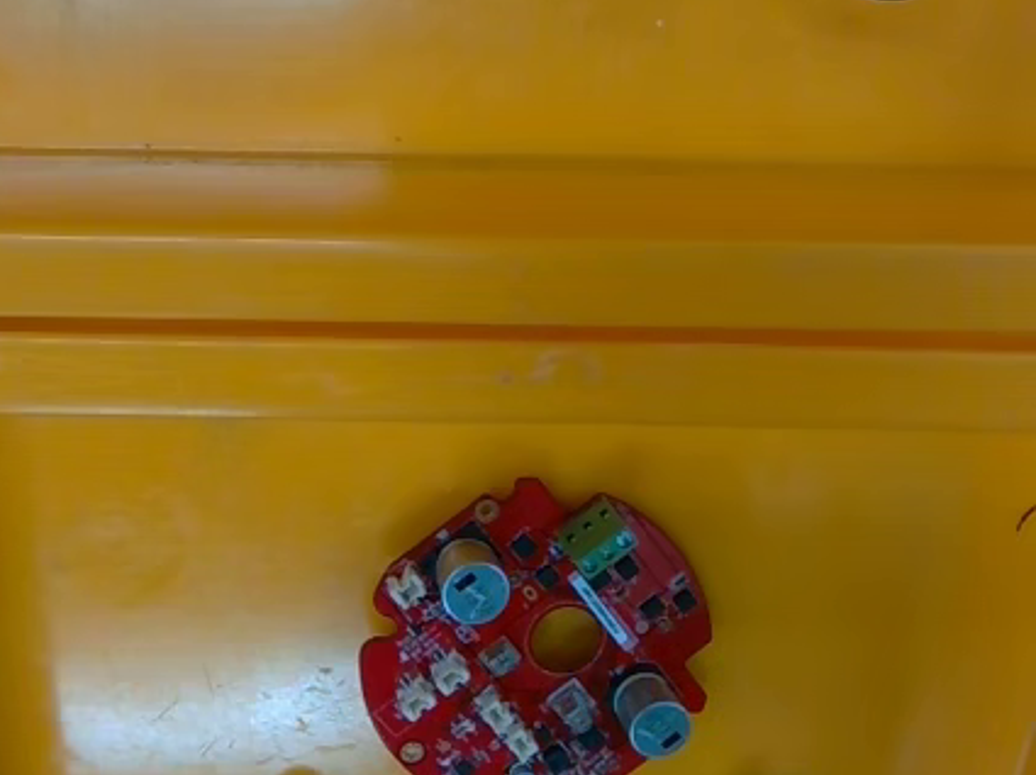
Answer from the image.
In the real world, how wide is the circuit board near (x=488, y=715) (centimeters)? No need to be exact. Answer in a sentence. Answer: For the circuit board near (x=488, y=715), the width is 9 cm.
